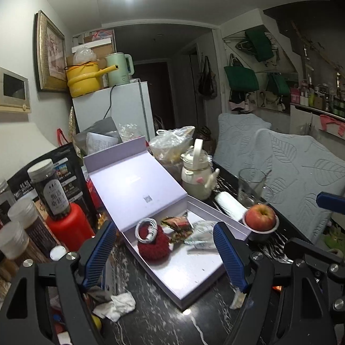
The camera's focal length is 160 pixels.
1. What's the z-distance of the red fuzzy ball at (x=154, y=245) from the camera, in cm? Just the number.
32.8
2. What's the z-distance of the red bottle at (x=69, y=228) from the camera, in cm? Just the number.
26.6
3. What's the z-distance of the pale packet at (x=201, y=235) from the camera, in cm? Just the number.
34.5
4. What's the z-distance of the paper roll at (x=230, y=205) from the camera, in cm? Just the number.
44.9
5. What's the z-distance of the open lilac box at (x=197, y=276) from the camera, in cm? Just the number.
29.1
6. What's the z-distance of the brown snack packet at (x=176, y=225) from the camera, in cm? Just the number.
37.0
